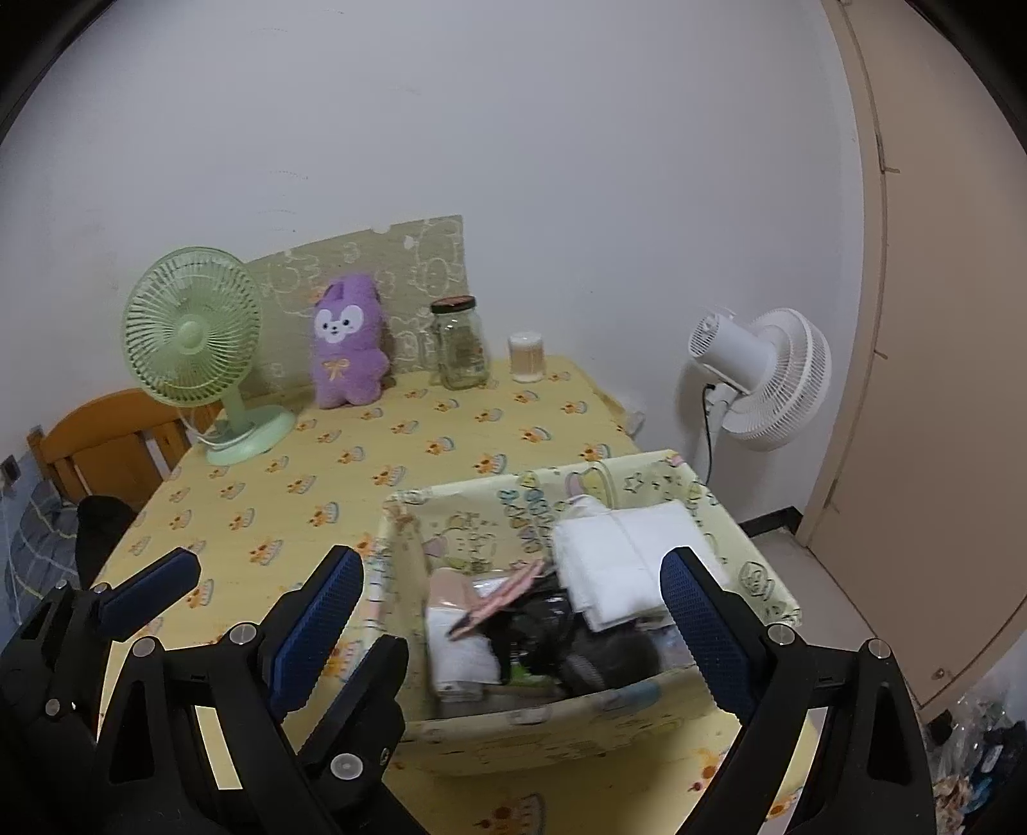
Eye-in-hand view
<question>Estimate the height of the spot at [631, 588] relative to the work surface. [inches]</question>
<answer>3.8 inches</answer>
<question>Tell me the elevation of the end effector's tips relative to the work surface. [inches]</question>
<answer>5.7 inches</answer>
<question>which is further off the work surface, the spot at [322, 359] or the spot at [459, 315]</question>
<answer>the spot at [459, 315]</answer>
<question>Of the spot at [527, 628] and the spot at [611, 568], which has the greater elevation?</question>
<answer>the spot at [611, 568]</answer>
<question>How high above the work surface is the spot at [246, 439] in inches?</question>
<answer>0.7 inches</answer>
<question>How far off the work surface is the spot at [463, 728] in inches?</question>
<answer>3.9 inches</answer>
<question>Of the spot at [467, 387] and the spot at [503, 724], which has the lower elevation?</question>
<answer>the spot at [467, 387]</answer>
